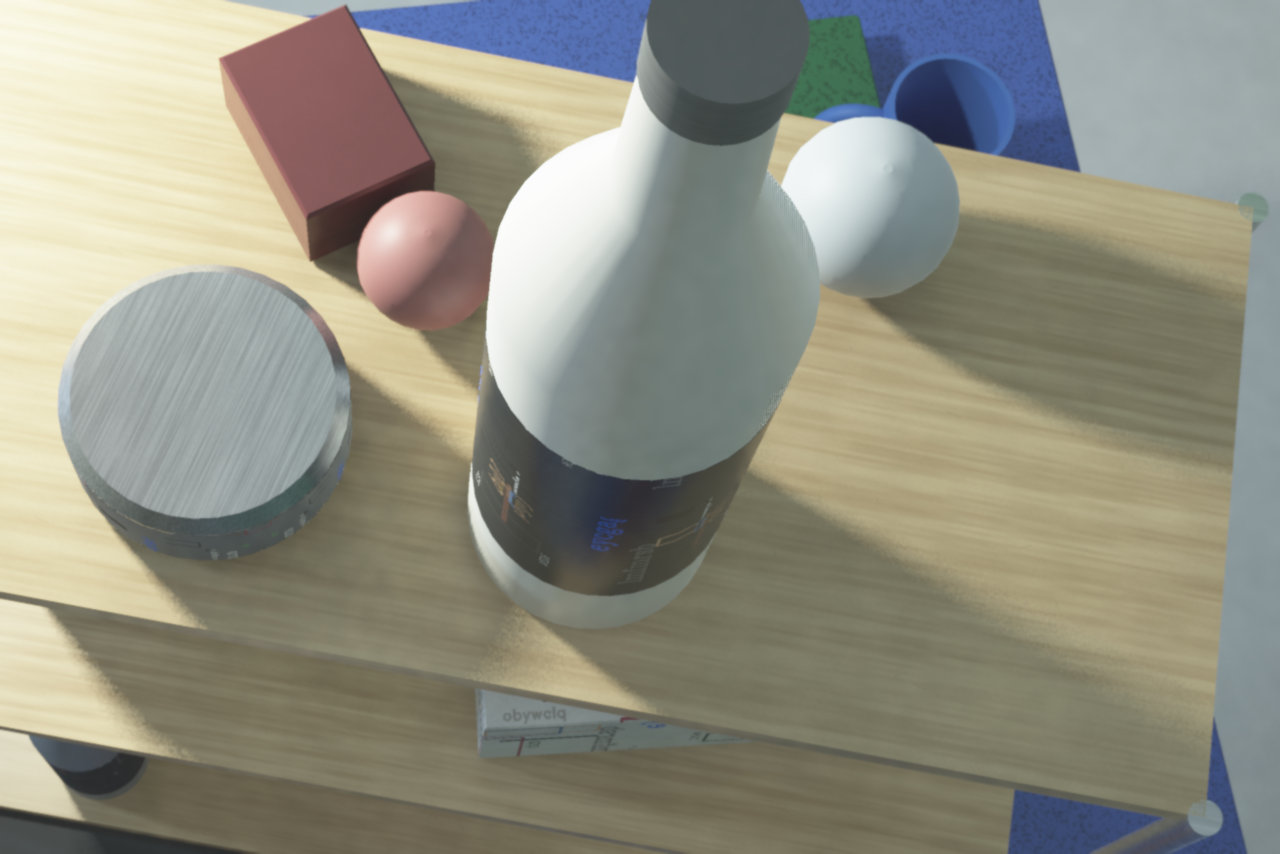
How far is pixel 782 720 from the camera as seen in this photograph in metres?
0.668

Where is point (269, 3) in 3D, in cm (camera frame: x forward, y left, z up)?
(220.3, 37.0, 42.3)

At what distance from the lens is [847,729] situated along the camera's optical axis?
0.669 metres

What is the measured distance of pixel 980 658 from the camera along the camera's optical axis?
68.1cm

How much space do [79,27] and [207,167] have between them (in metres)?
0.065

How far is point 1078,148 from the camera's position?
2.245 meters

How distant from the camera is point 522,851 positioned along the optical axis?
1125mm

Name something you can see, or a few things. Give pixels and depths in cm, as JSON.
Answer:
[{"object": "can", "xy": [206, 411], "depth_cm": 64.4}, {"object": "block", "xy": [325, 128], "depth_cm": 67.8}]

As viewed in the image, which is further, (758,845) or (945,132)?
(945,132)

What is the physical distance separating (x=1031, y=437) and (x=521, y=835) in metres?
0.504

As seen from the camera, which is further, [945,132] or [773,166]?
[945,132]

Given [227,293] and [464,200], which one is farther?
[464,200]

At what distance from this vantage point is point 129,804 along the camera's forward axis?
1112 mm

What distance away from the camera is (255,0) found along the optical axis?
220.2cm

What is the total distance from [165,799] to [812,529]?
1.772 feet

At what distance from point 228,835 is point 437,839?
4.13 inches

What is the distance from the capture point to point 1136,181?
224.0 centimetres

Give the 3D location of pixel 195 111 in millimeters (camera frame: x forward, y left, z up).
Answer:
(713, 144, 102)
